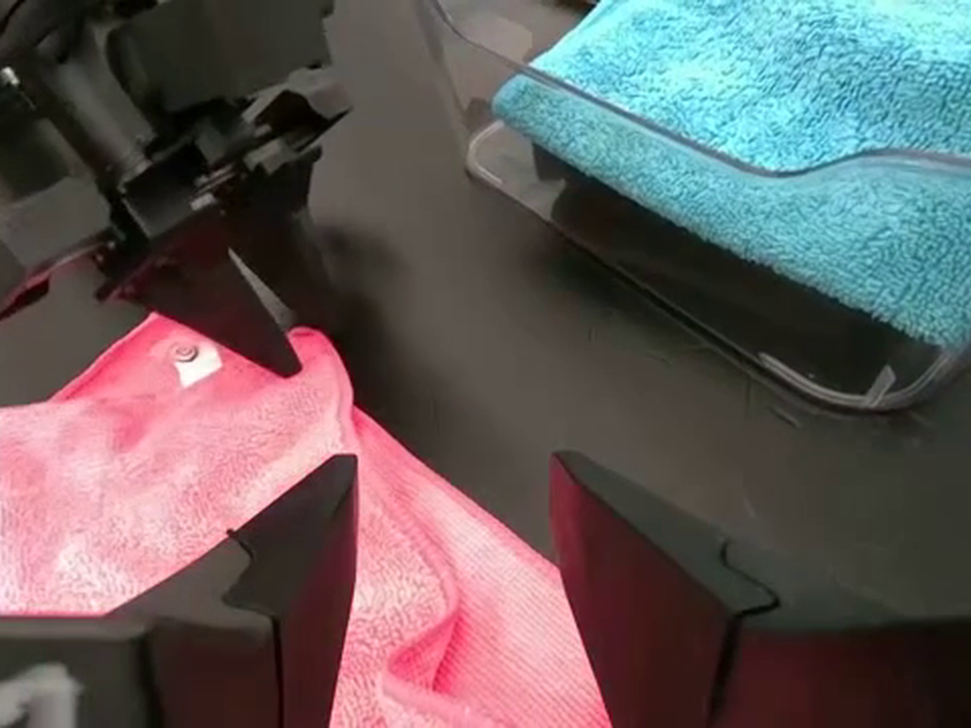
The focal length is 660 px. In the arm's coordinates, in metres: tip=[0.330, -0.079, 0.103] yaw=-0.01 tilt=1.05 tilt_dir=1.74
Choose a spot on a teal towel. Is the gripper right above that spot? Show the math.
Teal towel: at (798, 81)
Spot straight below the gripper: (532, 657)
Error right in the picture ≈ 0.129 m
Error up in the picture ≈ 0.184 m
Picture right, in the arm's axes = (cos(yaw), sin(yaw)) = (cos(-0.01), sin(-0.01)) = (1.000, -0.010)
Picture up, in the arm's axes = (-sin(yaw), cos(yaw)) = (0.010, 1.000)
Move = error right × picture right + error up × picture up = 0.129 × (1.000, -0.010) + 0.184 × (0.010, 1.000) = (0.131, 0.183) m
Goal = tip + move = (0.330, -0.079) + (0.131, 0.183) = (0.461, 0.104) m
Distance to move = √(0.131² + 0.183²) = 0.225 m
Lined up (within 0.02 m)? 0.225 ≥ 0.02, so no
